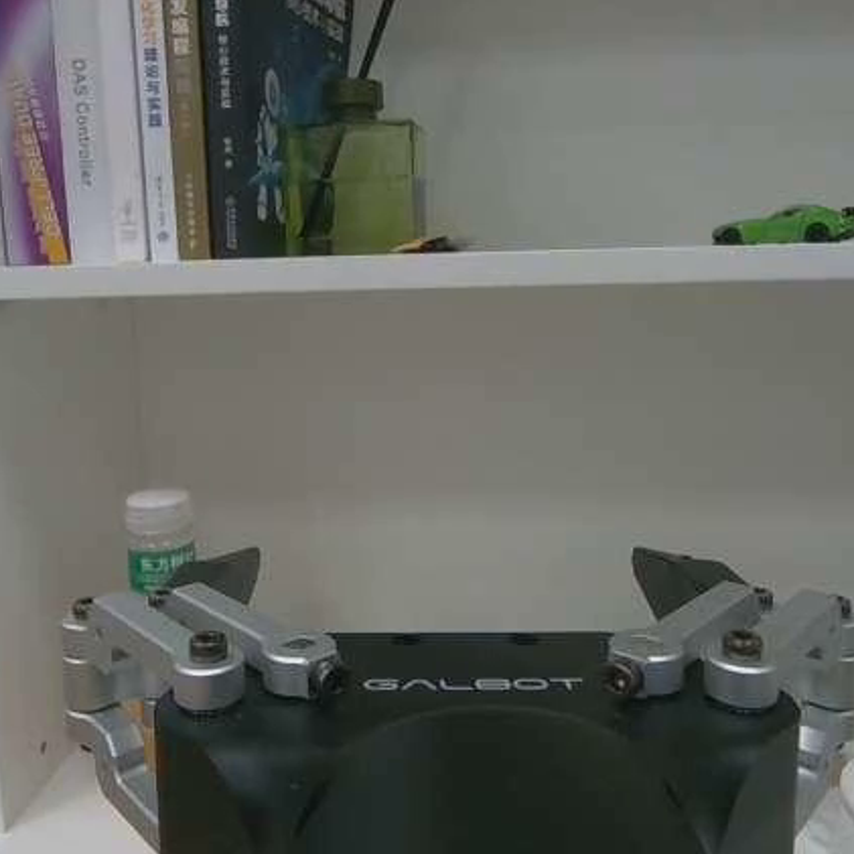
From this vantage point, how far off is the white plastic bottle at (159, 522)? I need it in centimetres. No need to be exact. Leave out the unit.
48
